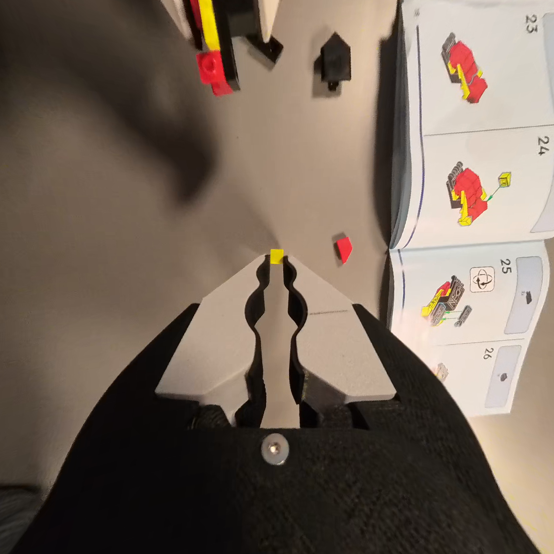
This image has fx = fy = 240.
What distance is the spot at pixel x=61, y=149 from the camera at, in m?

0.141m.

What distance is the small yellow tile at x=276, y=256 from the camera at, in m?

0.146m.

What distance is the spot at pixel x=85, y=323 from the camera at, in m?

0.164m.

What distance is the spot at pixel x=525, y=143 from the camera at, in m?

0.132m.

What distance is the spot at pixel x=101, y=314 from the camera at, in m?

0.163m.

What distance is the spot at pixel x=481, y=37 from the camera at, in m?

0.129m.

